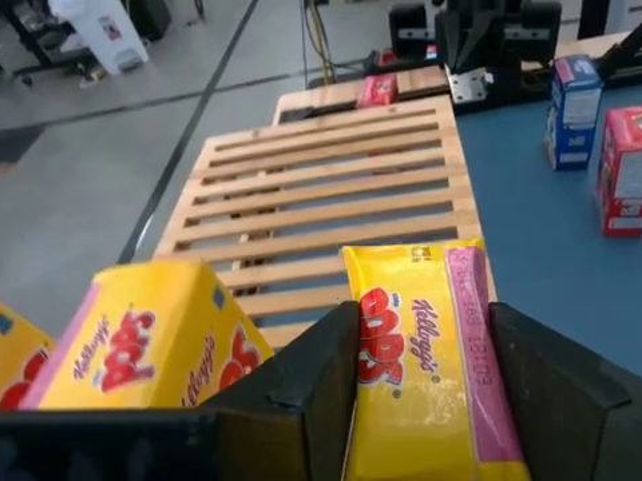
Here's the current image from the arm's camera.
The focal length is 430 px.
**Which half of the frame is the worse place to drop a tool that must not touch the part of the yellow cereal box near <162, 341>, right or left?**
Left

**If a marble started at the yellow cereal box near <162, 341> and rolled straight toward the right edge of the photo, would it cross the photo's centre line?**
Yes

